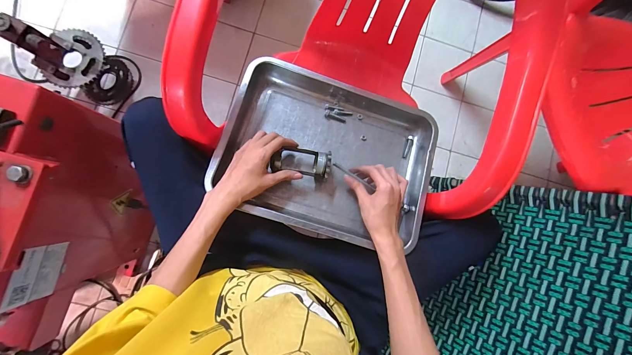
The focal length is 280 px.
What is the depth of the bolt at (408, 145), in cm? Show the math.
Endpoints: (411, 135), (405, 158)
True size: about 4.9 cm
Size in pixels = sqrt((411 - 405)^2 + (158 - 135)^2) = 24 px
Depth = focal length * true size / size in pixels = 280 * 4.9 / 24 = 57.2 cm
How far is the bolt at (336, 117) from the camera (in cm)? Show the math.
Endpoints: (324, 113), (346, 121)
True size: about 4.7 cm
Size in pixels = sqrt((346 - 324)^2 + (121 - 113)^2) = 23 px
Depth = focal length * true size / size in pixels = 280 * 4.7 / 23 = 57.2 cm
